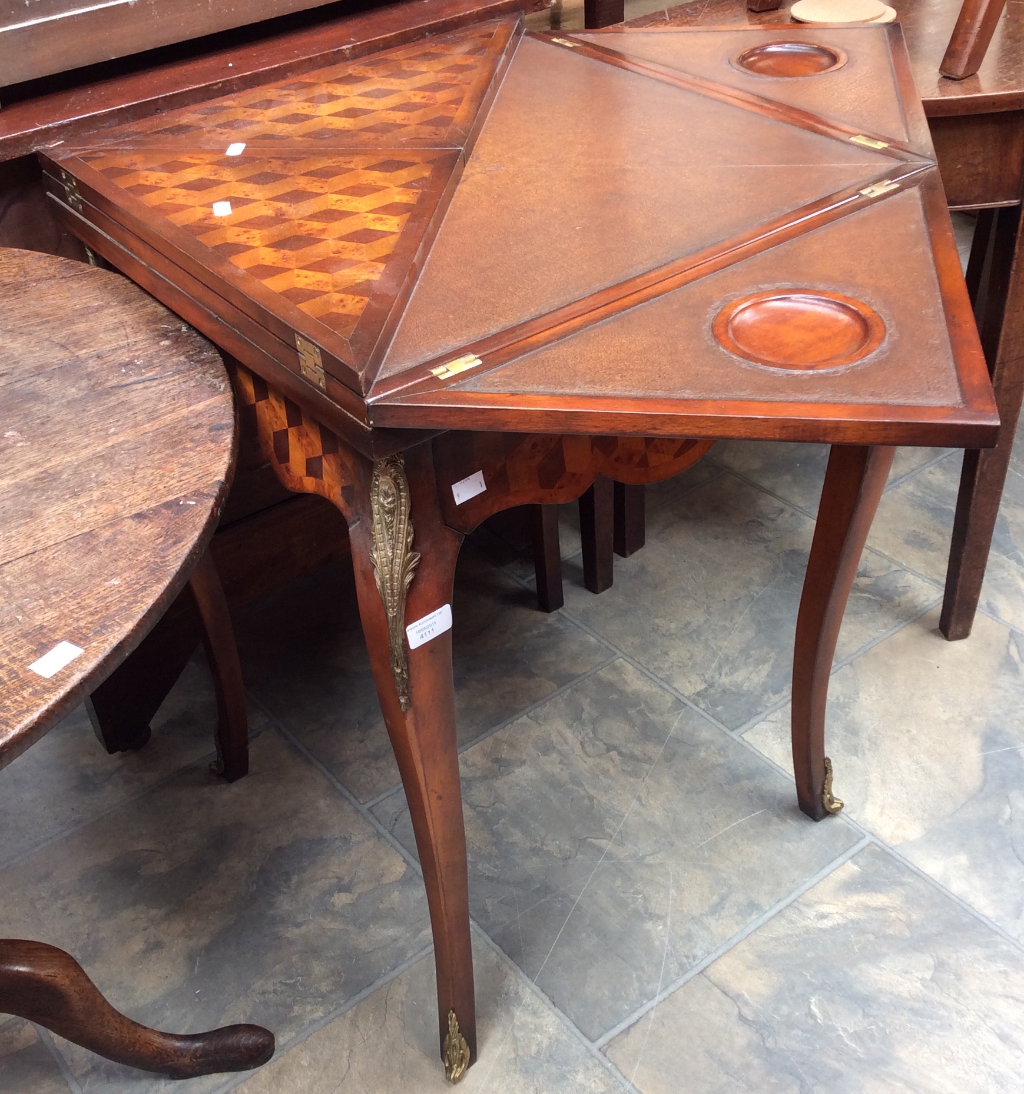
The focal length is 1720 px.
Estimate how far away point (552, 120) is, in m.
1.379
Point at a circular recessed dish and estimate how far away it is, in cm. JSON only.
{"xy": [799, 328], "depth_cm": 110.3}
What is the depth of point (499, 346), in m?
1.099
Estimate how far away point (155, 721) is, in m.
1.756
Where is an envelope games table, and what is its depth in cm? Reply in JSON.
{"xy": [556, 310], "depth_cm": 112.8}
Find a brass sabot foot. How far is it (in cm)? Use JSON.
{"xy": [454, 1050], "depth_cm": 135.3}
